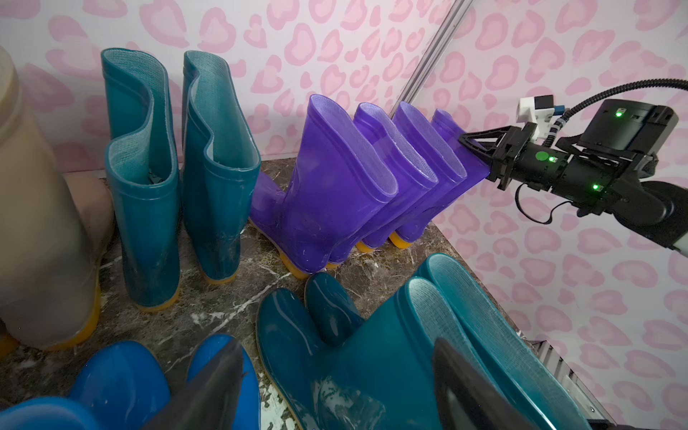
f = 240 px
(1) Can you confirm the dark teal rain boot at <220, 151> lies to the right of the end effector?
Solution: no
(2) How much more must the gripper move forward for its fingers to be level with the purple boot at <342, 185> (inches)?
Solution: 8in
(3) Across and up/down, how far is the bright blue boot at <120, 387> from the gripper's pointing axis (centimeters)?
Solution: 23cm left / 18cm down
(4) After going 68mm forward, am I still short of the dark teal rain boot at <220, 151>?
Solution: yes
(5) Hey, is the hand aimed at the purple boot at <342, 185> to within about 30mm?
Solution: yes
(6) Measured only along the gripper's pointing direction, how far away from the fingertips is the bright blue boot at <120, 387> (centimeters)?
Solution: 9cm
